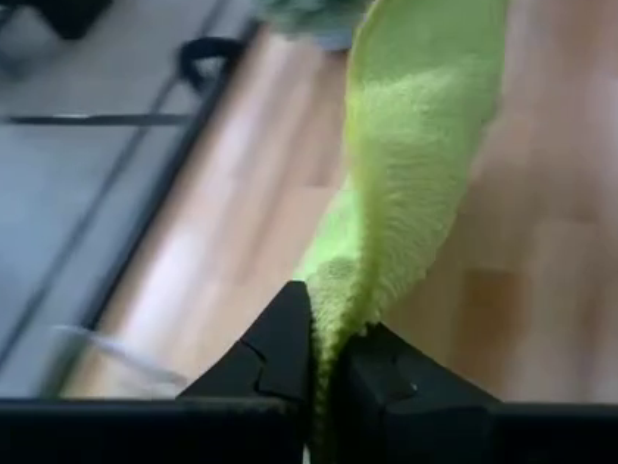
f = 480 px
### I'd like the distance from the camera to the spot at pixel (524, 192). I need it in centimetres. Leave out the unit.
37.2

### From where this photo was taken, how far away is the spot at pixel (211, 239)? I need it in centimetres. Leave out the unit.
45.6

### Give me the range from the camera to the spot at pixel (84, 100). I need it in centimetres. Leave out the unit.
281.5

